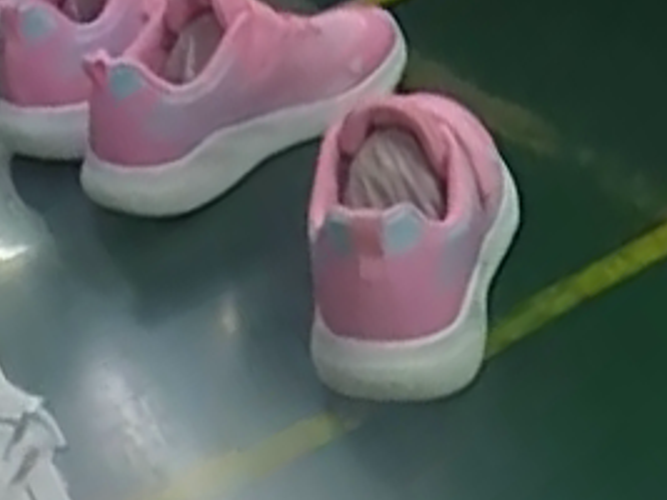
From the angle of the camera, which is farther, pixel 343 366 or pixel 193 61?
pixel 193 61

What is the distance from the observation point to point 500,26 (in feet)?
3.42

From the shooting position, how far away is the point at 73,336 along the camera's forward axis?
0.79m

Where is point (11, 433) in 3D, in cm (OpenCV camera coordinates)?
(-12.7, 7.3, 54.8)

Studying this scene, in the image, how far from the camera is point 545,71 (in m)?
1.05

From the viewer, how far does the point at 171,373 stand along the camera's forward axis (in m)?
0.79

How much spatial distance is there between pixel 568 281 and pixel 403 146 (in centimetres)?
10.9

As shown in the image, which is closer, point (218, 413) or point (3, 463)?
point (3, 463)

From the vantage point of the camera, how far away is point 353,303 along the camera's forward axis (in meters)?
0.62

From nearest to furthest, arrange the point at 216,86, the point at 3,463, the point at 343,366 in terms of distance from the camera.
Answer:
1. the point at 3,463
2. the point at 343,366
3. the point at 216,86

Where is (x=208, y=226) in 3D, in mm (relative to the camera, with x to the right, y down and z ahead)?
(-71, -13, 792)

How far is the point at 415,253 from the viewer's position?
0.59 m

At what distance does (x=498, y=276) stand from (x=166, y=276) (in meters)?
0.20

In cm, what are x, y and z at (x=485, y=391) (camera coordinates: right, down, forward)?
(6.8, 6.4, 63.4)

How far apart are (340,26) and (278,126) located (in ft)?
0.28

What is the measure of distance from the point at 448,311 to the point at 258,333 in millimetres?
197

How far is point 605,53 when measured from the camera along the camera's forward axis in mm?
1066

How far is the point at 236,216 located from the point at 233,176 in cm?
2.3

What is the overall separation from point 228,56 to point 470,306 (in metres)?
0.23

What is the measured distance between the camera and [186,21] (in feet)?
2.62

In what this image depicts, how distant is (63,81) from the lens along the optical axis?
80.1 cm

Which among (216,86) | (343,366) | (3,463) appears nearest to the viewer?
(3,463)
